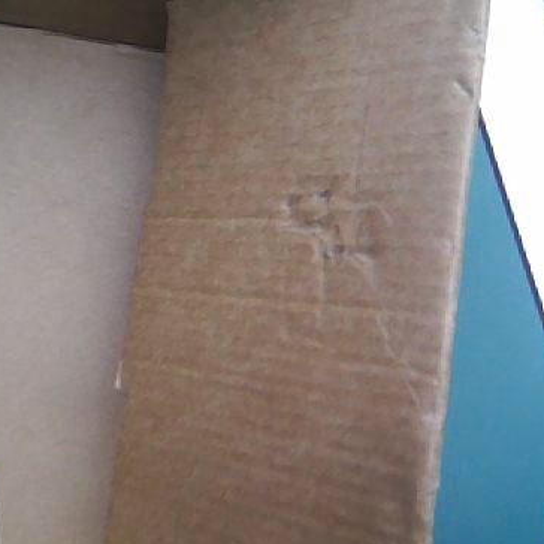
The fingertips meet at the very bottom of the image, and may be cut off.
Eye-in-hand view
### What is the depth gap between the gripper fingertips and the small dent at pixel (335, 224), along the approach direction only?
8.2 cm.

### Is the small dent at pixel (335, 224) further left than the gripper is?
No.

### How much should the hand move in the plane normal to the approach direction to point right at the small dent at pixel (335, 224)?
1.6 cm to the right and 3.0 cm up.

